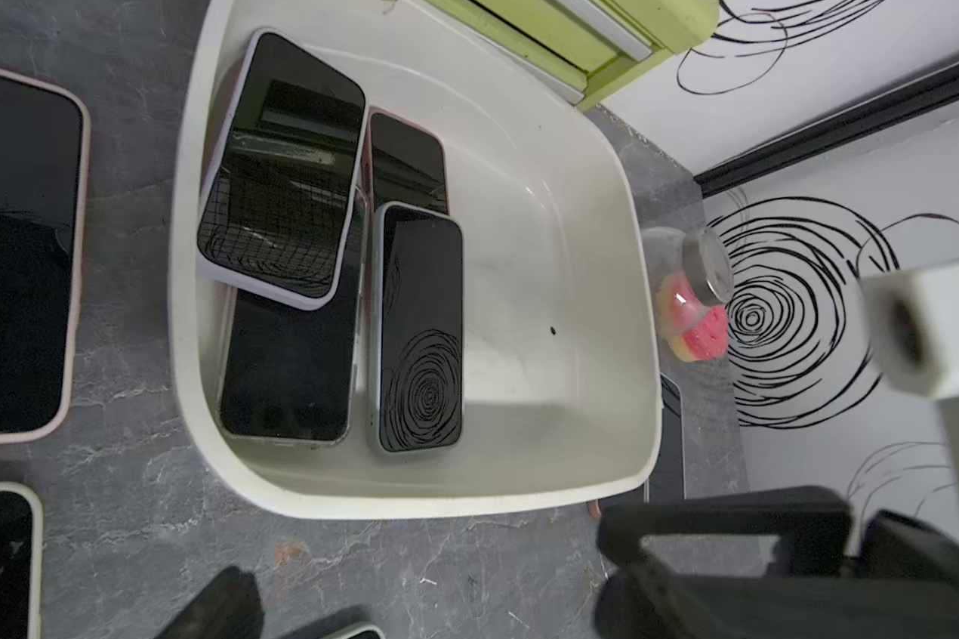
Homework: in the wrist camera image, how far above or below the gripper axis is the lilac-cased phone at <279, 171>? In centimetres, please. No need to be exact.
Up by 2 centimetres.
Give the along-axis distance from the fingertip plane to the lilac-cased phone at <279, 171>. In centimetres, please. No need to be exact.
22 centimetres.
Check whether the lilac-cased phone at <279, 171> lies right of the TCP.
No.
